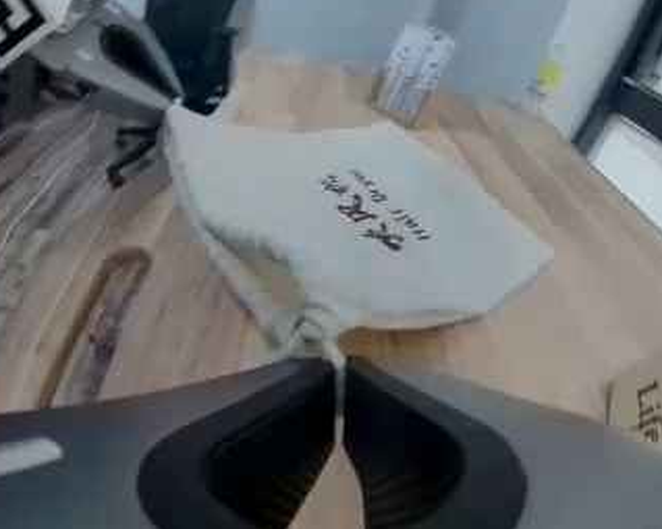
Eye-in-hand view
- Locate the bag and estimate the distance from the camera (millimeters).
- column 357, row 220, 246 mm
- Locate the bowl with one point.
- This image doesn't seem to have a bowl in it.
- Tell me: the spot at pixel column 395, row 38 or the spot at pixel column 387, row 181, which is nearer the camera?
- the spot at pixel column 387, row 181
